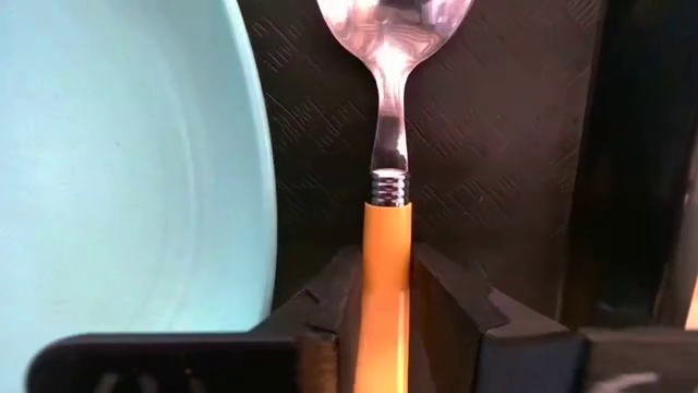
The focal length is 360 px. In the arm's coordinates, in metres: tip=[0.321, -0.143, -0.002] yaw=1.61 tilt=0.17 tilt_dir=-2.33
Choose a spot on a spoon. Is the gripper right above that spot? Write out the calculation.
Spoon: pixel (386, 207)
Going straight down, the gripper lands at: (389, 258)
Error right in the picture ≈ 0.000 m
Error up in the picture ≈ 0.019 m
Picture right, in the arm's axes = (cos(yaw), sin(yaw)) = (cos(1.61), sin(1.61)) = (-0.039, 0.999)
Picture up, in the arm's axes = (-sin(yaw), cos(yaw)) = (-0.999, -0.039)
Move = error right × picture right + error up × picture up = 0.000 × (-0.039, 0.999) + 0.019 × (-0.999, -0.039) = (-0.019, -0.001) m
Goal = tip + move = (0.321, -0.143) + (-0.019, -0.001) = (0.302, -0.144) m
Length of the move = √((-0.019)² + (-0.001)²) = 0.019 m
Lined up (within 0.02 m)? 0.019 < 0.02, so yes
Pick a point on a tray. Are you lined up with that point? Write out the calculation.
Tray: pixel (492, 164)
Going straight down, the gripper lands at: (389, 258)
Error right in the picture ≈ 0.030 m
Error up in the picture ≈ 0.029 m
Picture right, in the arm's axes = (cos(yaw), sin(yaw)) = (cos(1.61), sin(1.61)) = (-0.039, 0.999)
Picture up, in the arm's axes = (-sin(yaw), cos(yaw)) = (-0.999, -0.039)
Move = error right × picture right + error up × picture up = 0.030 × (-0.039, 0.999) + 0.029 × (-0.999, -0.039) = (-0.030, 0.029) m
Goal = tip + move = (0.321, -0.143) + (-0.030, 0.029) = (0.291, -0.114) m
Length of the move = √((-0.030)² + 0.029²) = 0.042 m
Lined up (within 0.02 m)? 0.042 ≥ 0.02, so no
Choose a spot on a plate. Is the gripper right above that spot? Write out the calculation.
Plate: pixel (130, 164)
Going straight down, the gripper lands at: (389, 258)
Error right in the picture ≈ -0.078 m
Error up in the picture ≈ 0.029 m
Picture right, in the arm's axes = (cos(yaw), sin(yaw)) = (cos(1.61), sin(1.61)) = (-0.039, 0.999)
Picture up, in the arm's axes = (-sin(yaw), cos(yaw)) = (-0.999, -0.039)
Move = error right × picture right + error up × picture up = -0.078 × (-0.039, 0.999) + 0.029 × (-0.999, -0.039) = (-0.026, -0.079) m
Goal = tip + move = (0.321, -0.143) + (-0.026, -0.079) = (0.295, -0.222) m
Length of the move = √((-0.026)² + (-0.079)²) = 0.083 m
Lined up (within 0.02 m)? 0.083 ≥ 0.02, so no
